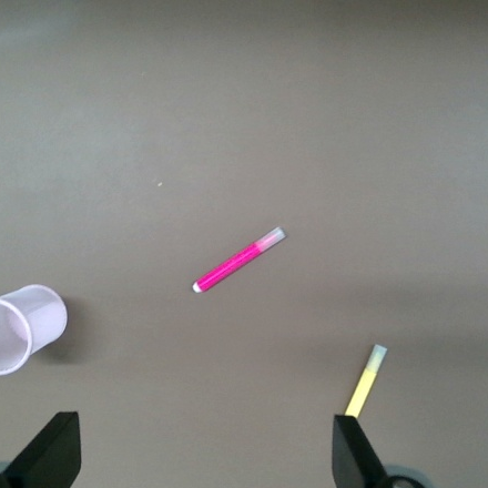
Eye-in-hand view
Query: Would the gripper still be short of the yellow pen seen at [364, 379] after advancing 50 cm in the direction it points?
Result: nope
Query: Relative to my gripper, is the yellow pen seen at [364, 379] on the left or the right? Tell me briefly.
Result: That's right.
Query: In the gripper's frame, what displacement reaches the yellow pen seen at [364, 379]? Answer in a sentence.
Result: It's 17.7 cm right, 13.1 cm down and 37.9 cm forward in the gripper's frame.
